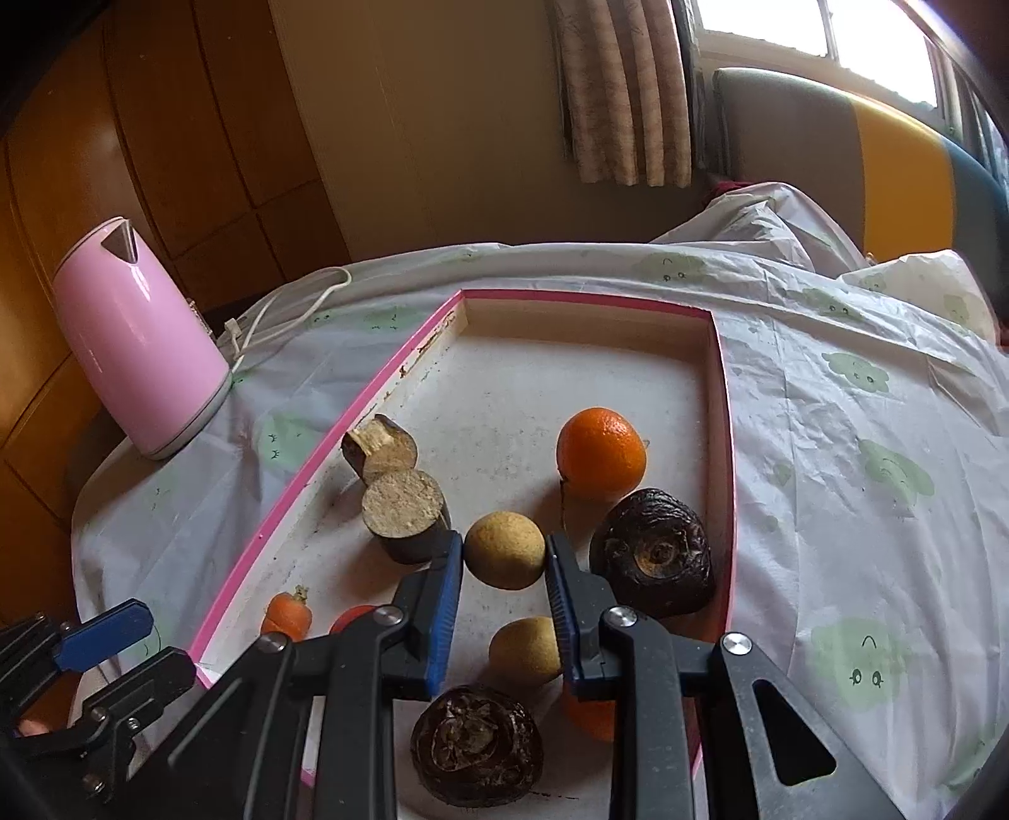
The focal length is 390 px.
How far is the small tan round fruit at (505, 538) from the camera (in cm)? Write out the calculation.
Physical size: about 2.4 cm
Endpoints: (500, 588), (509, 511)
Apparent size = sqrt((509 - 500)^2 + (588 - 511)^2) = 78 px
Depth = focal length * physical size / apparent size = 390 * 2.4 / 78 = 12.0 cm
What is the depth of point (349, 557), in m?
0.168
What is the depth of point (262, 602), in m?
0.146
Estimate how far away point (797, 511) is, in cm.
14.6
